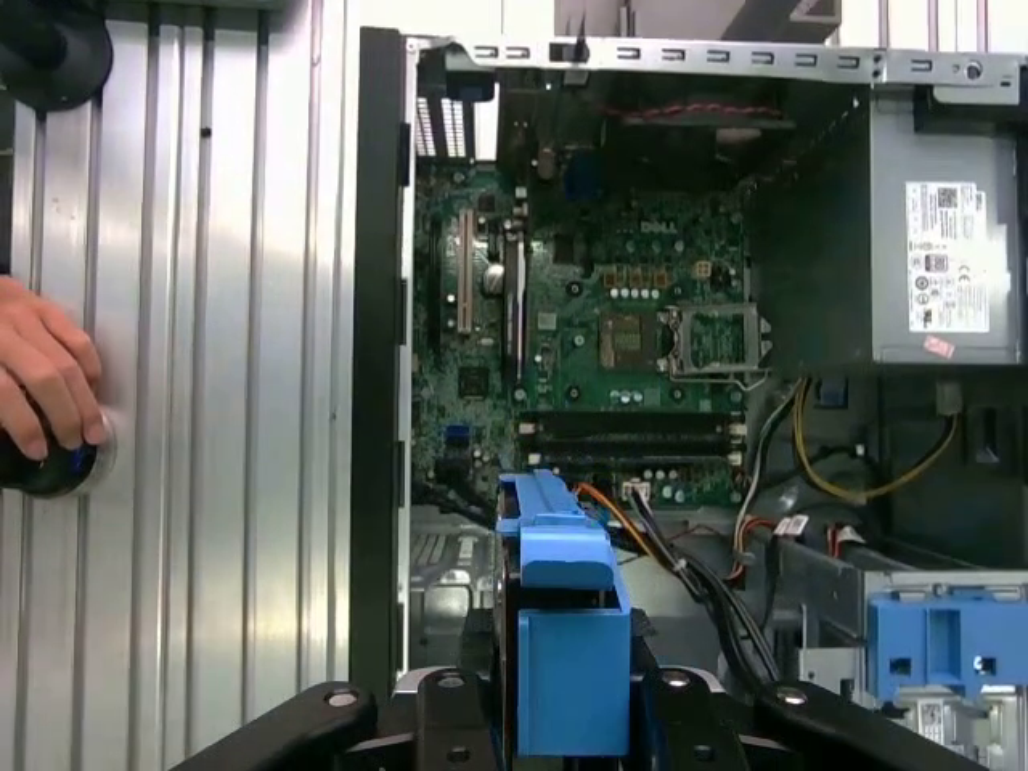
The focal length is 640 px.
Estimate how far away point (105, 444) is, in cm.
44.9
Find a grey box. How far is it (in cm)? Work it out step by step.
Location: (829, 244)
Edges: (883, 96), (891, 364)
Apparent size = sqrt((891 - 883)^2 + (364 - 96)^2) = 268 px
Physical size: about 13.9 cm
Distance from the camera = focal length * physical size / apparent size = 640 * 13.9 / 268 = 33.2 cm
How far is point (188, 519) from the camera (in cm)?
46.0
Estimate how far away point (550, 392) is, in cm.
45.5
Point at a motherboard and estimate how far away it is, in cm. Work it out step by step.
Location: (590, 344)
Edges: (575, 479), (596, 196)
Apparent size = sqrt((596 - 575)^2 + (479 - 196)^2) = 284 px
Physical size: about 20.4 cm
Distance from the camera = focal length * physical size / apparent size = 640 * 20.4 / 284 = 46.0 cm
